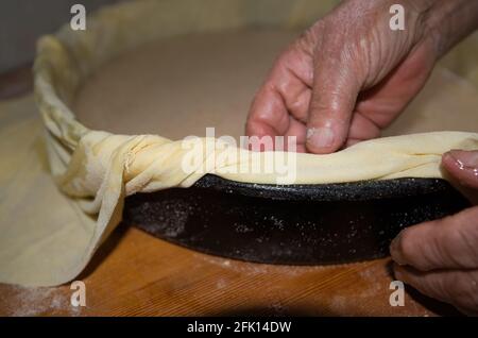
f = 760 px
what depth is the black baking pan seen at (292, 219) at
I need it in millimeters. 476 mm
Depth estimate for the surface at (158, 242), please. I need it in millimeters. 562 mm
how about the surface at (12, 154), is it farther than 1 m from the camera no
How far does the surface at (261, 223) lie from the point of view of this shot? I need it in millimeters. 485 mm
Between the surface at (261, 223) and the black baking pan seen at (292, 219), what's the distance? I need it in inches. 0.8 in
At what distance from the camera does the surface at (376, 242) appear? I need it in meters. 0.512 m
